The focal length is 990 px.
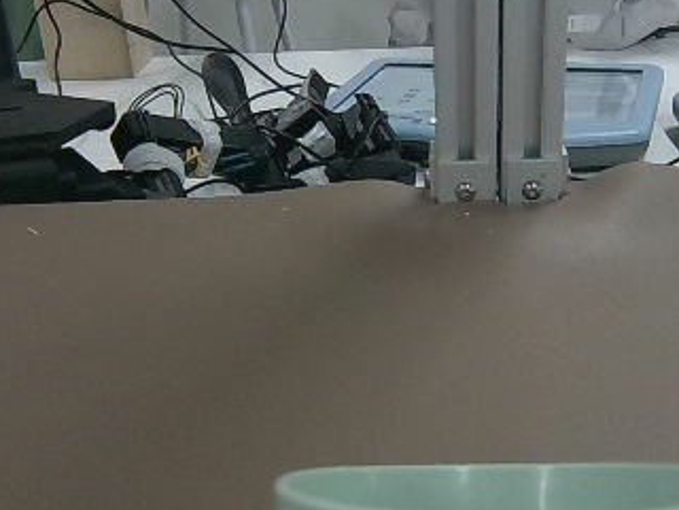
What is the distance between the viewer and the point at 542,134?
1.545 feet

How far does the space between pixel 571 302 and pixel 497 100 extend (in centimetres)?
12.1

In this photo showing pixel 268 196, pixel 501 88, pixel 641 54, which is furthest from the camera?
pixel 641 54

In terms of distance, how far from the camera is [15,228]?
50.5 centimetres

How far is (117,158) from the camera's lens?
685 mm

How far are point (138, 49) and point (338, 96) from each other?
32.5 centimetres

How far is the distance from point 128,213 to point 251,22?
162.3 centimetres

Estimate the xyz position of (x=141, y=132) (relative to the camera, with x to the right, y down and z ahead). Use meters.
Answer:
(-0.132, -0.082, 0.679)

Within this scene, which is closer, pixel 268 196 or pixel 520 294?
pixel 520 294

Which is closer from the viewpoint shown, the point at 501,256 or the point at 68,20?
the point at 501,256

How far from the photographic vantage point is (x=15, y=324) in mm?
416

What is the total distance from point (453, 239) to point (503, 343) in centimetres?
9.3

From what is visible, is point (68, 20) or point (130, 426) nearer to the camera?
point (130, 426)

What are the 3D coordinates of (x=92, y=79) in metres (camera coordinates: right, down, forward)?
(-0.271, -0.194, 1.125)

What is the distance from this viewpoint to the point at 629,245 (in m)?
0.438

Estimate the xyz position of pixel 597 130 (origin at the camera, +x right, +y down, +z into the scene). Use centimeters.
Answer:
(20.7, -10.0, 78.1)

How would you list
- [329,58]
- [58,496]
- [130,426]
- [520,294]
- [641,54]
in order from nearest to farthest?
[58,496], [130,426], [520,294], [641,54], [329,58]

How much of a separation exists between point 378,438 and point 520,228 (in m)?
0.168

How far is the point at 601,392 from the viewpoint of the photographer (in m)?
0.341

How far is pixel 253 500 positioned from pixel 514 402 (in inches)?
3.78

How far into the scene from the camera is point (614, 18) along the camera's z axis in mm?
1070

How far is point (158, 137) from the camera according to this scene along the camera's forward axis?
68.1 centimetres

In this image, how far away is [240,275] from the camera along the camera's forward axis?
443 mm
